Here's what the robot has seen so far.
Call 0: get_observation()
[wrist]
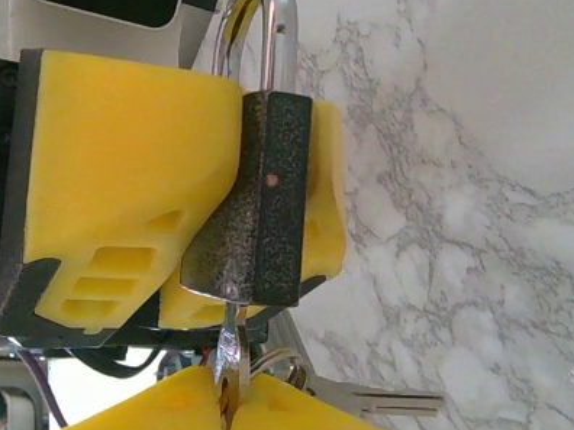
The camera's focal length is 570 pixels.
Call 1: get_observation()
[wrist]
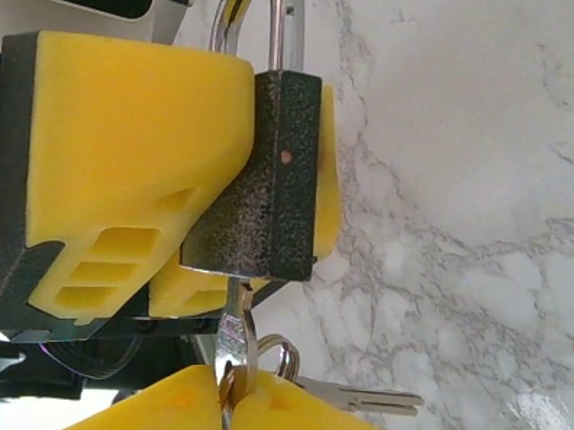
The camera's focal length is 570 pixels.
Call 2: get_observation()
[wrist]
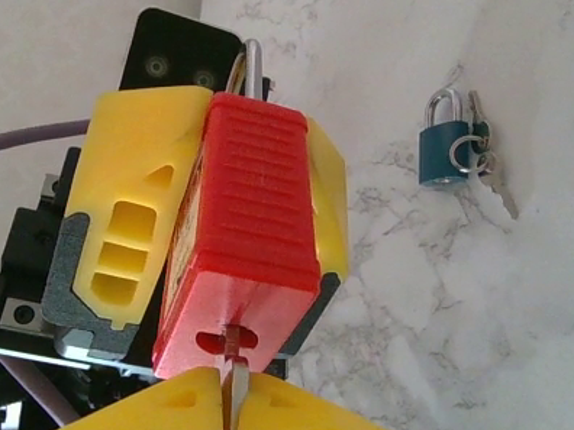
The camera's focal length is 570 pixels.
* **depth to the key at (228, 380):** 3.5in
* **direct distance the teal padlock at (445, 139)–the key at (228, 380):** 7.4in
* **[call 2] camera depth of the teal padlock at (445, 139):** 9.8in
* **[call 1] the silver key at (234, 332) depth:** 3.6in
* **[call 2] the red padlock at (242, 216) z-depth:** 3.7in
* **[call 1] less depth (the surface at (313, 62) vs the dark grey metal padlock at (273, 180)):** the dark grey metal padlock at (273, 180)
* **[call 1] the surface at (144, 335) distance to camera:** 5.6in
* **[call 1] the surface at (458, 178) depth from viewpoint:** 10.0in
